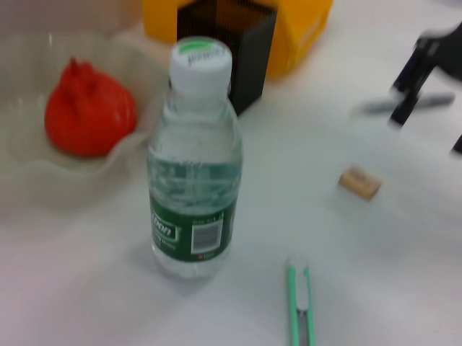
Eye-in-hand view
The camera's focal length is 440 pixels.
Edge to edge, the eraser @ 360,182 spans 34 mm.
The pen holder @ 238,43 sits 393 mm from the camera.
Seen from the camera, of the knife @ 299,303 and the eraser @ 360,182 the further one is the eraser.
